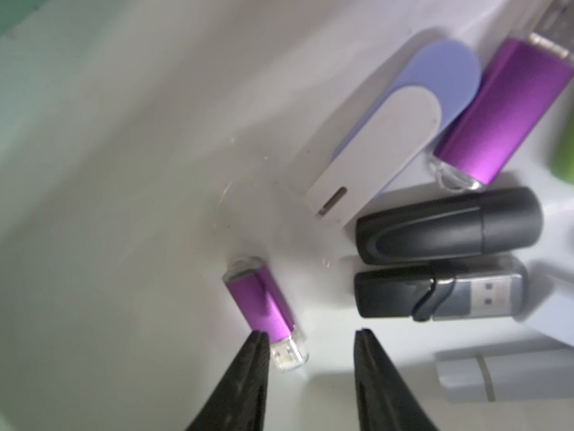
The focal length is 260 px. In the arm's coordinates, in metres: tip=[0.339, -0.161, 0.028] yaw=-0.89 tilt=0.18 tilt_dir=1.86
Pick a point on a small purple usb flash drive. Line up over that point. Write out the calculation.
Small purple usb flash drive: at (261, 307)
Spot straight below the gripper: (321, 300)
Gap right in the picture ≈ -0.026 m
Gap up in the picture ≈ -0.003 m
Picture right, in the arm's axes = (cos(yaw), sin(yaw)) = (cos(-0.89), sin(-0.89)) = (0.629, -0.777)
Picture up, in the arm's axes = (-sin(yaw), cos(yaw)) = (0.777, 0.629)
Move = gap right * picture right + gap up * picture up = -0.026 * (0.629, -0.777) + (-0.003) * (0.777, 0.629) = (-0.019, 0.018) m
New position = tip + move = (0.339, -0.161) + (-0.019, 0.018) = (0.320, -0.143) m
Distance to move = sqrt((-0.019)^2 + 0.018^2) = 0.026 m
Lined up before the move (within 0.02 m)? 0.026 >= 0.02, so no
